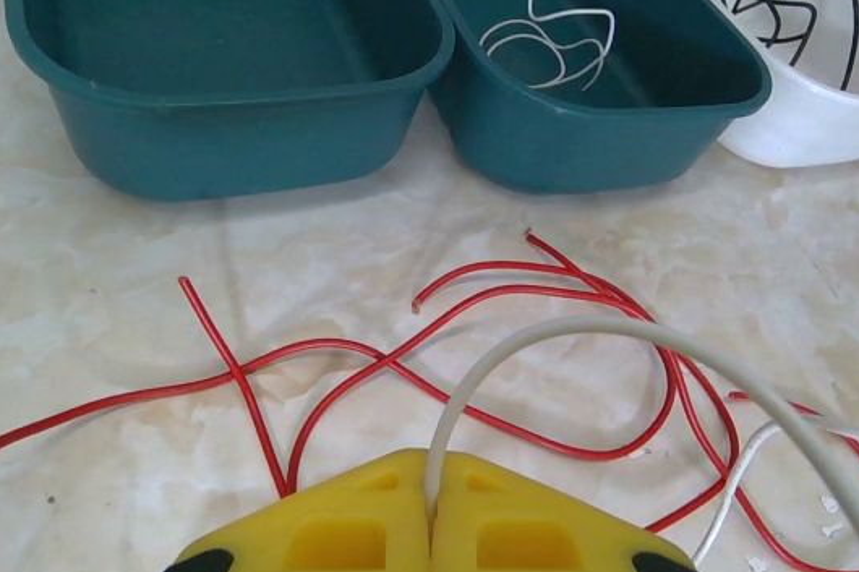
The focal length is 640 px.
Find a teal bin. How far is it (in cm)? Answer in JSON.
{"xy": [234, 31], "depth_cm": 33.3}
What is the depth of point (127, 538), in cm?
18.3
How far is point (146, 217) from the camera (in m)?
0.253
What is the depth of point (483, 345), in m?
0.253
